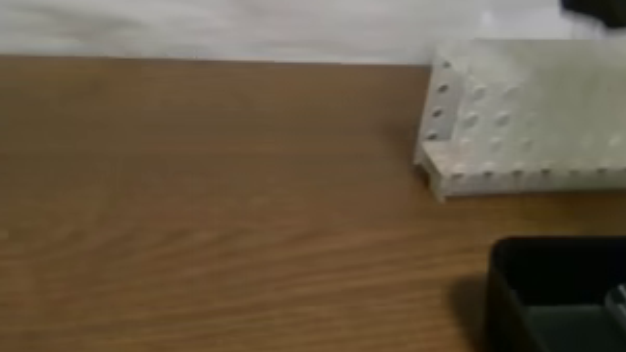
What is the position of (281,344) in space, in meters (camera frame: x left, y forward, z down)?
(0.016, 0.341, 0.084)

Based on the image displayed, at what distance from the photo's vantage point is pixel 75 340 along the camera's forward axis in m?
0.326

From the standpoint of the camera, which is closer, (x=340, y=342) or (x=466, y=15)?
(x=340, y=342)

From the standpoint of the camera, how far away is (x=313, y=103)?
0.574 metres

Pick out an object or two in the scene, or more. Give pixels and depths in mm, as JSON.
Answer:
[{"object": "rack", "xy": [566, 117], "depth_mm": 457}, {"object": "tray", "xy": [525, 336], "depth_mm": 320}]

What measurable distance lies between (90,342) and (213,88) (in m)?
0.295

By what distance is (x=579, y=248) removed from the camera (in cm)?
36.9

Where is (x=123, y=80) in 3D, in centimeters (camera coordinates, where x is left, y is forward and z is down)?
(16.5, 57.5, -8.4)

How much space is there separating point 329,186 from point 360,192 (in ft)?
0.071

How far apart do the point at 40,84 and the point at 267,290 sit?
1.005 ft

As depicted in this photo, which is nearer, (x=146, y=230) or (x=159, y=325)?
(x=159, y=325)

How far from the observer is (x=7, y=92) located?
1.755ft

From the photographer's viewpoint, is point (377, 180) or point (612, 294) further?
point (377, 180)

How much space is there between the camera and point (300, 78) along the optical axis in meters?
0.614

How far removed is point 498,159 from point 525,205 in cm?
3.8

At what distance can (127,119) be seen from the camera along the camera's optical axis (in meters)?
0.517

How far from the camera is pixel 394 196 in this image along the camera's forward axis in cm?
46.4

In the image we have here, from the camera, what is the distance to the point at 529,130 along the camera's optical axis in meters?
0.456
